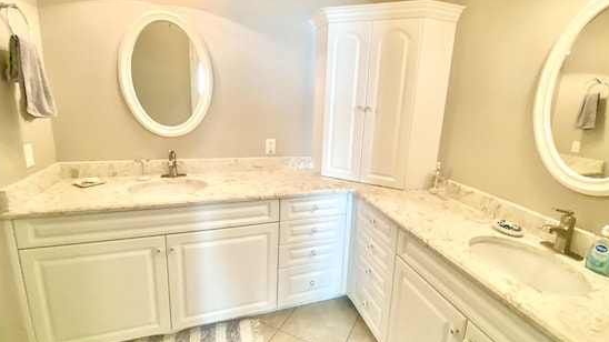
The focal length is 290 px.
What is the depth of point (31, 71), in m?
1.358
